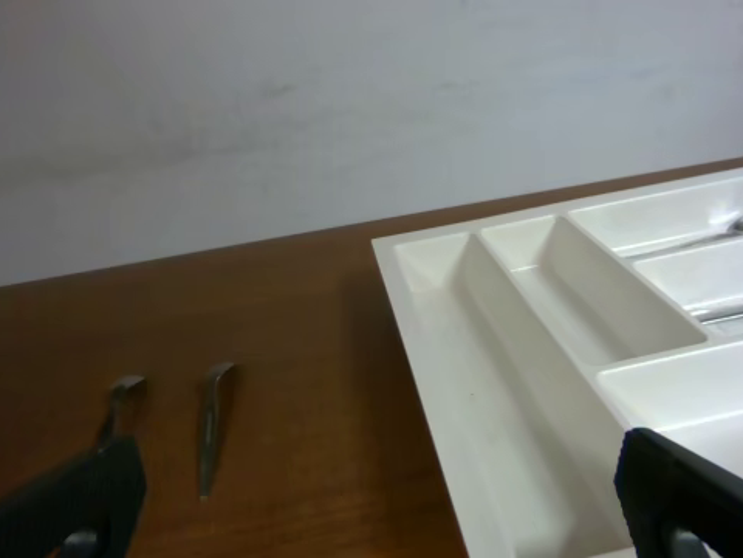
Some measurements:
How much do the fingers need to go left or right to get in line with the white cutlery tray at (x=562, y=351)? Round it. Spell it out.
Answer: Ten centimetres to the right
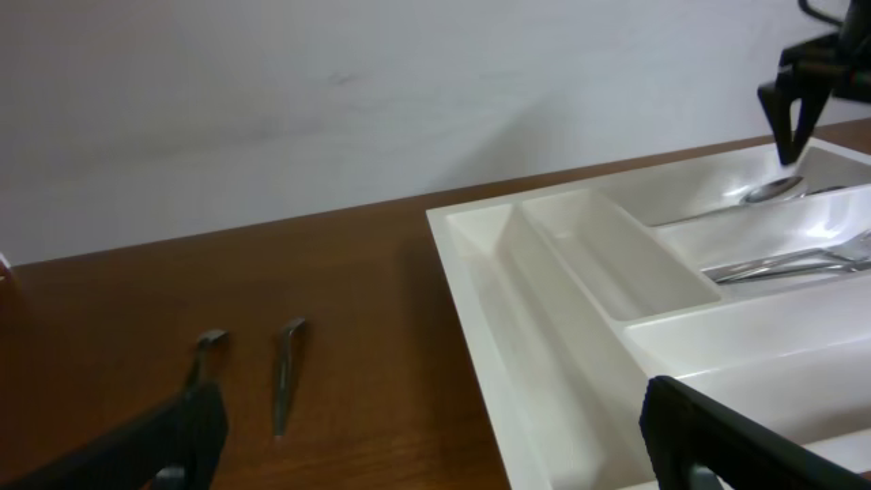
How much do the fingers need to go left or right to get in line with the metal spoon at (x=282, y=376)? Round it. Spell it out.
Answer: Twelve centimetres to the left
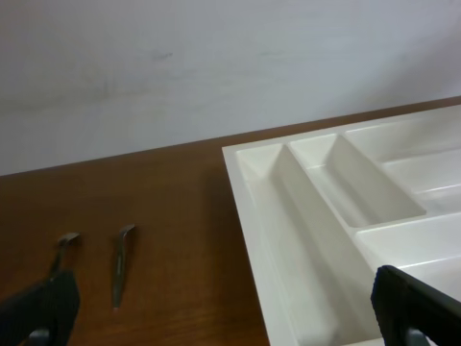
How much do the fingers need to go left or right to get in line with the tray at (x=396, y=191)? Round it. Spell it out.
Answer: Eighteen centimetres to the right
